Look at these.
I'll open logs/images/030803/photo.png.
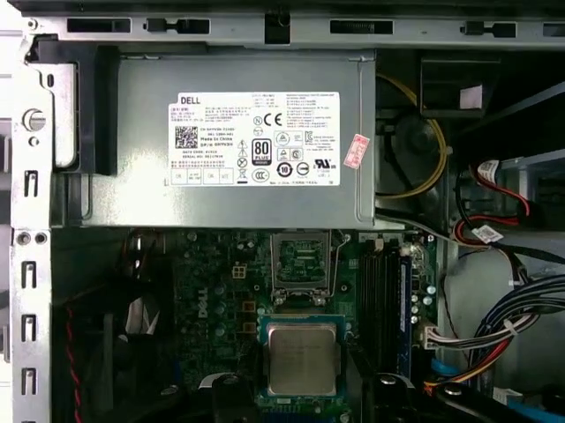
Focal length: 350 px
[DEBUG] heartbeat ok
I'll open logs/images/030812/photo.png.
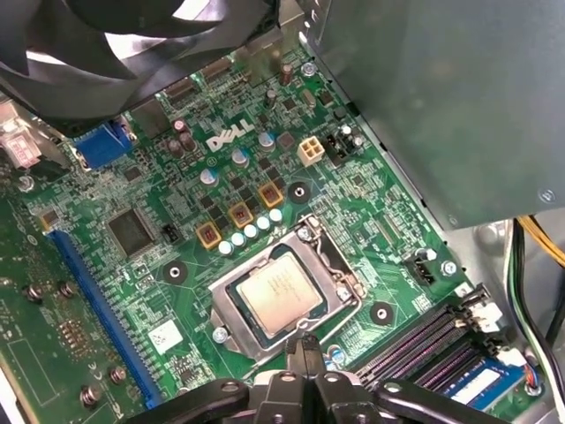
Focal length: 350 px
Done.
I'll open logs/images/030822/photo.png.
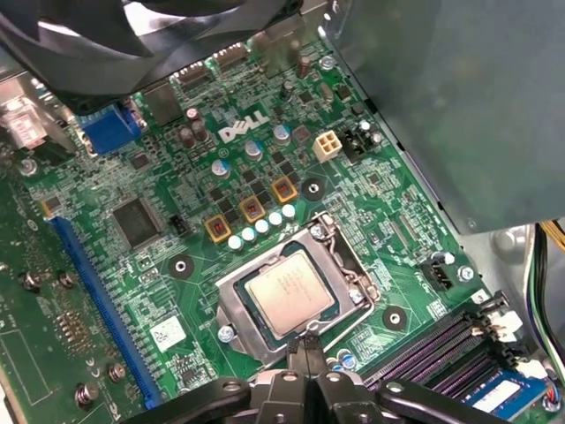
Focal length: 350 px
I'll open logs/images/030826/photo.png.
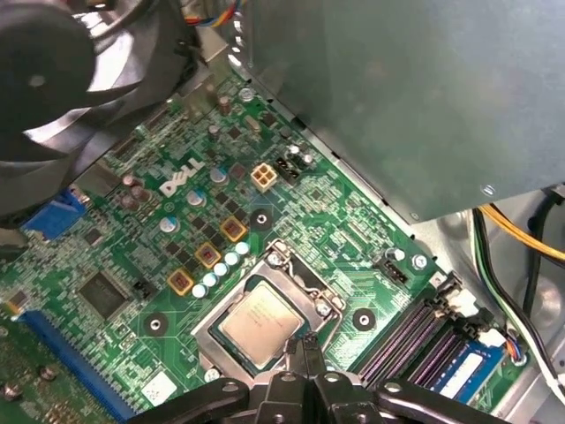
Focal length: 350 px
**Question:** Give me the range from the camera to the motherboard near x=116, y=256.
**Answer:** 18.0 cm.

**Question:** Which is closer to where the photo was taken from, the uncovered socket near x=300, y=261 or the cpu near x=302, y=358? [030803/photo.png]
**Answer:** The cpu.

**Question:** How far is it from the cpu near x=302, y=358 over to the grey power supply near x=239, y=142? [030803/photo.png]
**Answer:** 10.0 cm.

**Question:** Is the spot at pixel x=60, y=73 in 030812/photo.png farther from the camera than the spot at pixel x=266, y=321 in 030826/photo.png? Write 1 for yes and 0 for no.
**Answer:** 0

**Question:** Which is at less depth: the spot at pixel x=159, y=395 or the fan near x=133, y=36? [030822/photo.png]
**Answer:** The fan near x=133, y=36.

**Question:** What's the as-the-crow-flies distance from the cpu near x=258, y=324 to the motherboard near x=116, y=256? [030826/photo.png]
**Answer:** 8.2 cm.

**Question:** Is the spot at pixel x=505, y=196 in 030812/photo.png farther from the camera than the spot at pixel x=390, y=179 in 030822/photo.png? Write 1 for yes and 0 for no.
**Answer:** 0

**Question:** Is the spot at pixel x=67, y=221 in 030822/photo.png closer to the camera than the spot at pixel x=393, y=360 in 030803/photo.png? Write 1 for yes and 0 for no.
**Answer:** 1

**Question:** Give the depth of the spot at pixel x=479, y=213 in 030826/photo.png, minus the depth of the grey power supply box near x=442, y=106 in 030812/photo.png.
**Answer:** 3.9 cm.

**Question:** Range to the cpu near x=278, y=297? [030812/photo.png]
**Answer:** 17.1 cm.

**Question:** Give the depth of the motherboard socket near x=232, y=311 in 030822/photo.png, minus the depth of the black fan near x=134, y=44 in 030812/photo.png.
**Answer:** 2.8 cm.

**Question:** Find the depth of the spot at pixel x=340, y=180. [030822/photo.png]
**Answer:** 18.3 cm.

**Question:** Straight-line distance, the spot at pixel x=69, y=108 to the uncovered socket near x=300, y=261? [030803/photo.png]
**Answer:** 20.6 cm.

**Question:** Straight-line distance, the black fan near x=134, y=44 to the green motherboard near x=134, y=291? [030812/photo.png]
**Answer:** 11.2 cm.

